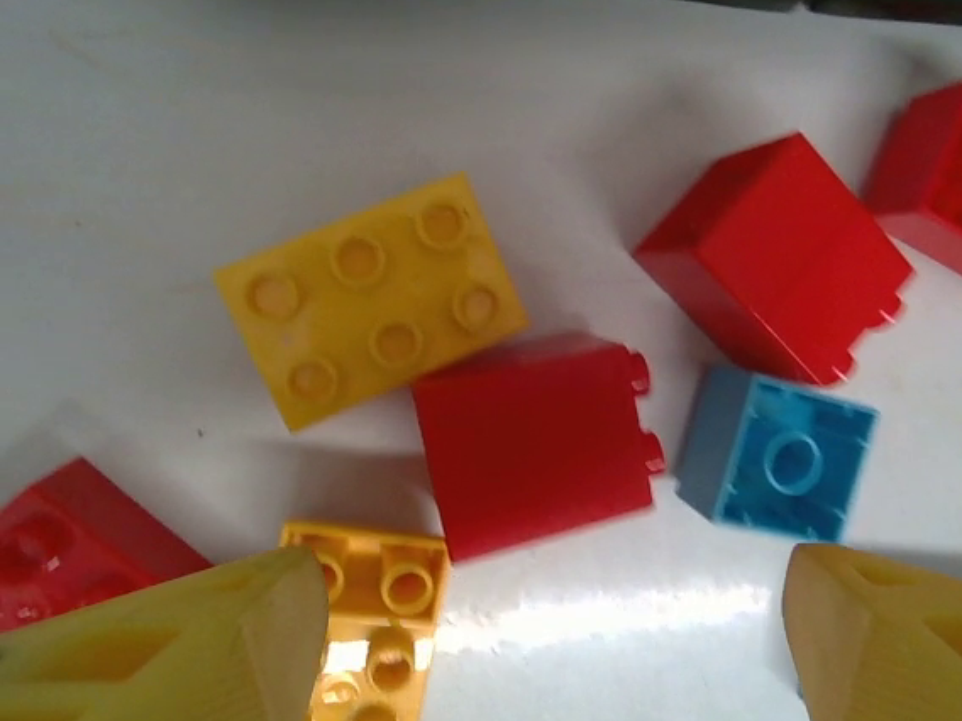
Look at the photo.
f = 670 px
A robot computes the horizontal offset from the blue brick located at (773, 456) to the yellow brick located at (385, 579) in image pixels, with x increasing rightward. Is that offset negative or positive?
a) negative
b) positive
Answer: a
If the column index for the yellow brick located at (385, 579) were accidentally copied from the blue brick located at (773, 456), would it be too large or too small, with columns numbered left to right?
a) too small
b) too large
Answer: b
